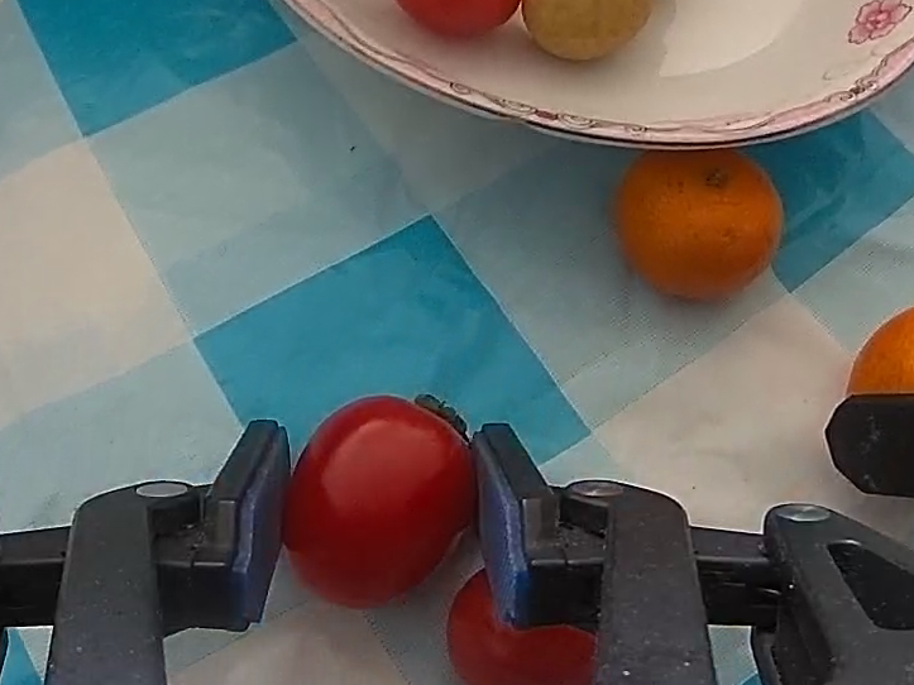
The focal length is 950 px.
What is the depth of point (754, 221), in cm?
17.0
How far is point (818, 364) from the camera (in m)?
0.177
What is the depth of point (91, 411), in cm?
16.7
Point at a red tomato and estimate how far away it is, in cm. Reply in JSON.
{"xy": [377, 503], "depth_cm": 13.3}
